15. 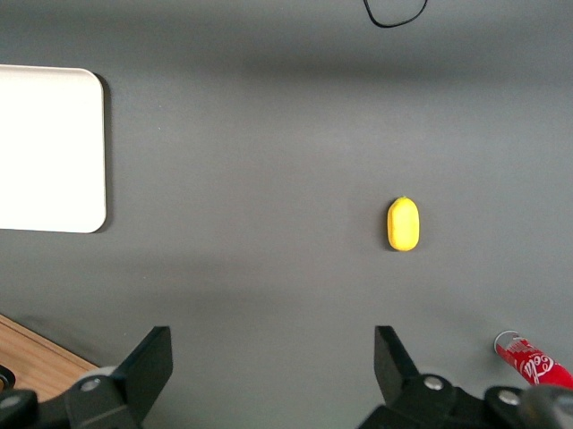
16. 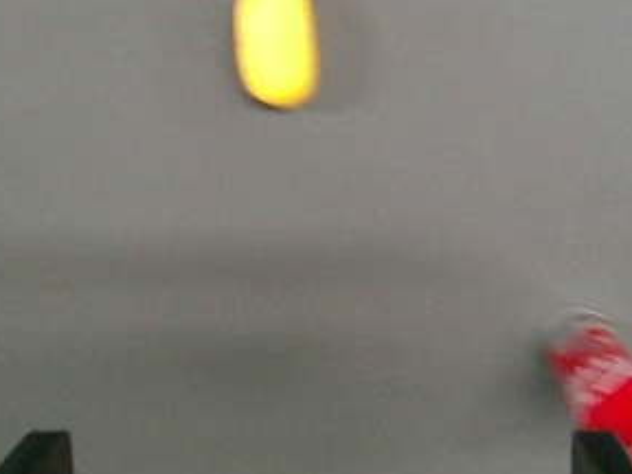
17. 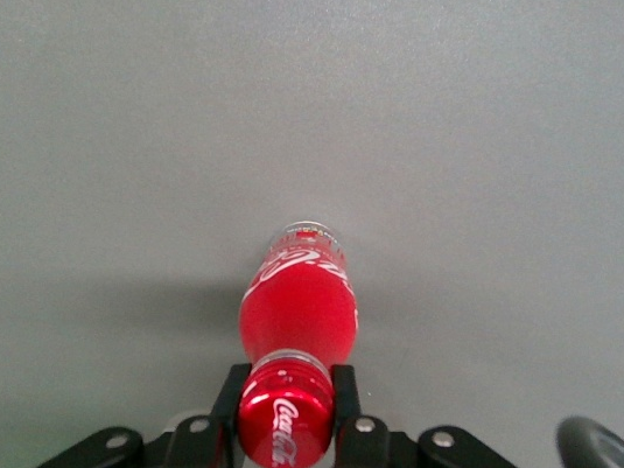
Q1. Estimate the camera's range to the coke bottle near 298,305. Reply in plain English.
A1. Its depth is about 6.4 in.

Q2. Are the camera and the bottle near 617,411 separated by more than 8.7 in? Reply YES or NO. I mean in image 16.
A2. YES

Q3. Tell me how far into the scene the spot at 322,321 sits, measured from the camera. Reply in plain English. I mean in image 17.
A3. Its depth is about 6.3 in.

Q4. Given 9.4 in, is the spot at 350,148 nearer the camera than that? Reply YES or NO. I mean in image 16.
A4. NO

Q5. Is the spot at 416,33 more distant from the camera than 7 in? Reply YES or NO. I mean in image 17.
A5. YES

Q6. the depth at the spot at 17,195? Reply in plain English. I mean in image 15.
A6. 22.7 in.

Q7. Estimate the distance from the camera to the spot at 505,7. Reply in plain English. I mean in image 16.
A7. That's 21.4 in.

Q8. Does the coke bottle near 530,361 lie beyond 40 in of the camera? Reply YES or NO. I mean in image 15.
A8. NO

